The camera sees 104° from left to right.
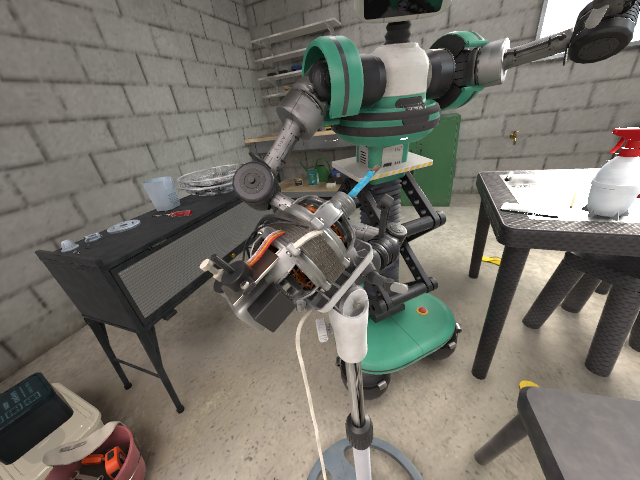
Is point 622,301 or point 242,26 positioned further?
point 242,26

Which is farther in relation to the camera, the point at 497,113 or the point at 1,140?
the point at 497,113

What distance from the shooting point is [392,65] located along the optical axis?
1.979 feet

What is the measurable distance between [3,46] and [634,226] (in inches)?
109.38

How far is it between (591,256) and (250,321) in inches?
55.11

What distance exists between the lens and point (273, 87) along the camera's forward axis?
3.22 m

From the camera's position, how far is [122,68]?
180.0cm

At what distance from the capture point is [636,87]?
213.8 cm

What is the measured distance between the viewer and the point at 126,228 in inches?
41.79

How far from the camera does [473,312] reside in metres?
1.39

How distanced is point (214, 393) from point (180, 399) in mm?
157

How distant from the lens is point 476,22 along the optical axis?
7.531 feet

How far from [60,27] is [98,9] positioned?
1.040 feet

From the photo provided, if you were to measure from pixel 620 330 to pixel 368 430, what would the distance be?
1.13 meters

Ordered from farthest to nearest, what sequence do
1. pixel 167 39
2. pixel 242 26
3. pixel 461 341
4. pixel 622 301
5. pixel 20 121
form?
1. pixel 242 26
2. pixel 167 39
3. pixel 20 121
4. pixel 461 341
5. pixel 622 301

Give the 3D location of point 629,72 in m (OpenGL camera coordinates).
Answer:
(2.629, 1.423, -2.113)

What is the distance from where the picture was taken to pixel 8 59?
1312 millimetres

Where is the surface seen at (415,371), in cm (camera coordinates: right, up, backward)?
(43.4, -59.7, -113.0)

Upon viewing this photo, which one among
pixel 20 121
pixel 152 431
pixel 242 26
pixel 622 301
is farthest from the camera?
pixel 242 26

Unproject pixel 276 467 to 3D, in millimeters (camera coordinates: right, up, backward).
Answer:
(-154, -807, -883)

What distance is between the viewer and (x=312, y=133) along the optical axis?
0.59 metres

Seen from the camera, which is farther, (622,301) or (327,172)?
(327,172)

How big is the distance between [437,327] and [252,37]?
12.146 ft
